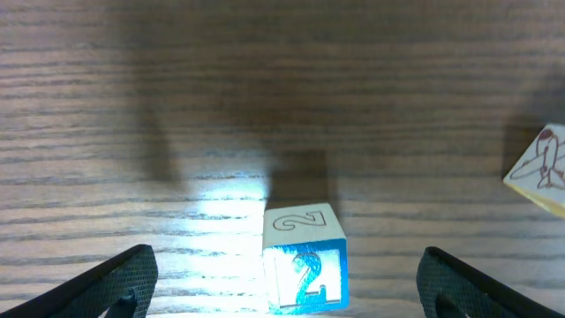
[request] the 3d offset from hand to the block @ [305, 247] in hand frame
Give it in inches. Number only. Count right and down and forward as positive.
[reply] (0.3, -0.1, 0.1)
